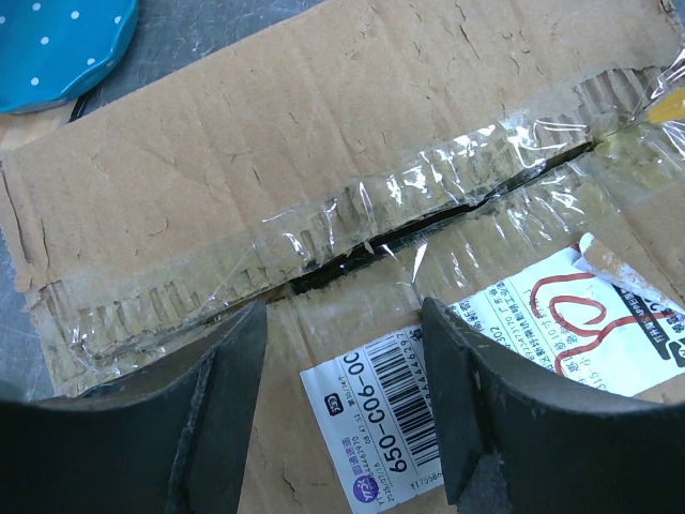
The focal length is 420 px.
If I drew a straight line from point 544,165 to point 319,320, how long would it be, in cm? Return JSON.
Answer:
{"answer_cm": 9.3}
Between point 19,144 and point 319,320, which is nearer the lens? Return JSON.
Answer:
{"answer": "point 319,320"}
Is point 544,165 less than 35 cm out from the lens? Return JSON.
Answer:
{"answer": true}
